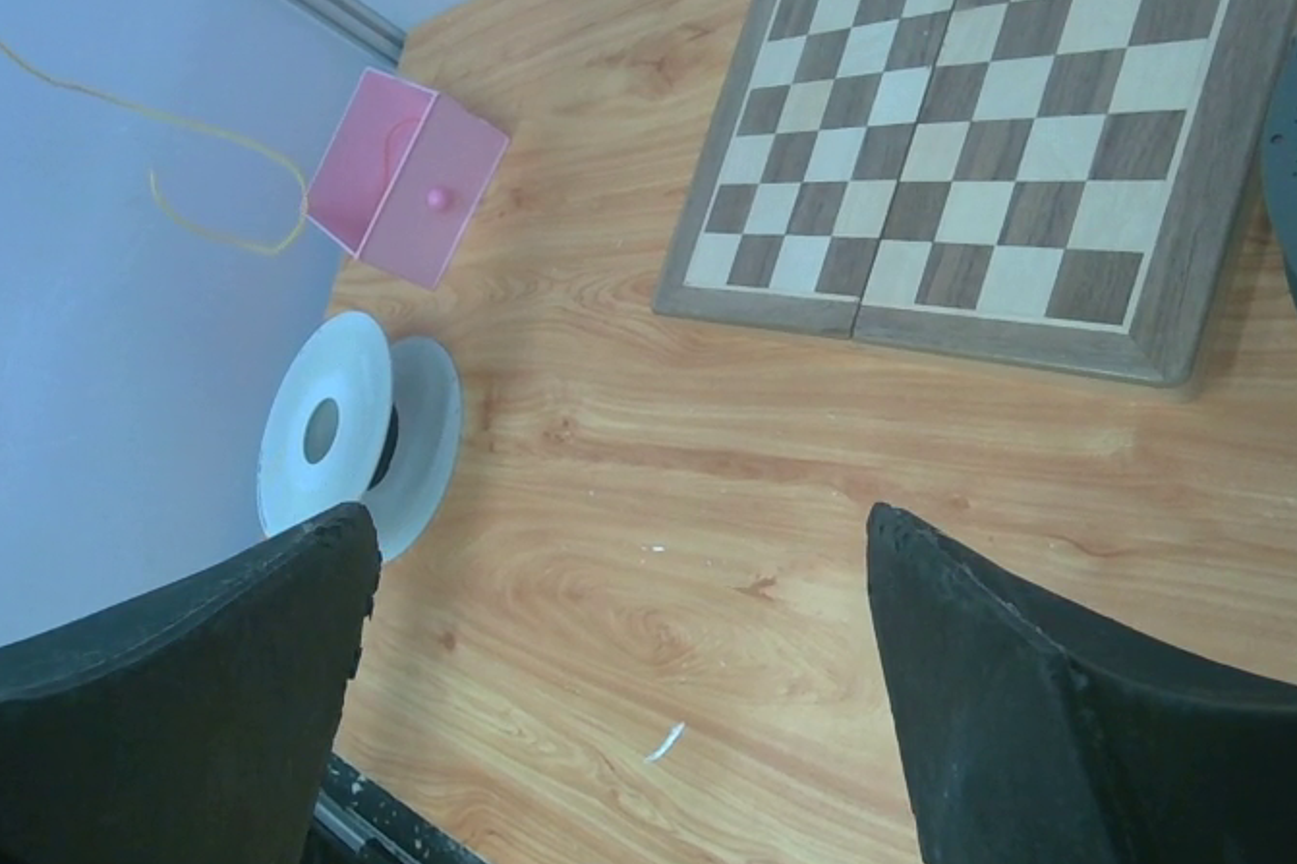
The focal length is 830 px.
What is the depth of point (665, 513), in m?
0.49
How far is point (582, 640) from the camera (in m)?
0.50
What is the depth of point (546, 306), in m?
0.61
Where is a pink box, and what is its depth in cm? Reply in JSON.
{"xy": [410, 159], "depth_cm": 66.3}
